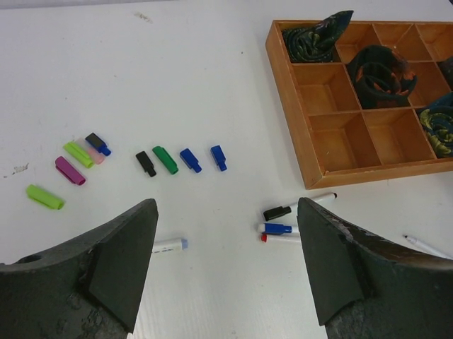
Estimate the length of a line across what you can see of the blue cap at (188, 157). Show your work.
Physical span ~ 3.4 cm
Edge pixels: (182, 150), (199, 171)
Span in the image = sqrt((199 - 182)**2 + (171 - 150)**2) = 27 px
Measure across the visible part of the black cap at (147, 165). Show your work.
Physical span ~ 3.4 cm
Edge pixels: (139, 153), (154, 175)
Span in the image = sqrt((154 - 139)**2 + (175 - 153)**2) = 27 px
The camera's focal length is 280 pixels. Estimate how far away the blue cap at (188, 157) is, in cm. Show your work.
Depth = focal length * physical span / span in the image = 280 * 3.4 / 27 = 35.3 cm
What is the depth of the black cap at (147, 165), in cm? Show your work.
Depth = focal length * physical span / span in the image = 280 * 3.4 / 27 = 35.3 cm
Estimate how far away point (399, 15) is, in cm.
55.1
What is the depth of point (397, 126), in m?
0.418
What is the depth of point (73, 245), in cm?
8.6
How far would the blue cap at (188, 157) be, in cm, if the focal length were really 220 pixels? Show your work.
Depth = focal length * physical span / span in the image = 220 * 3.4 / 27 = 27.7 cm
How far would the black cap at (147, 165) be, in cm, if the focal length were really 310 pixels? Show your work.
Depth = focal length * physical span / span in the image = 310 * 3.4 / 27 = 39.0 cm
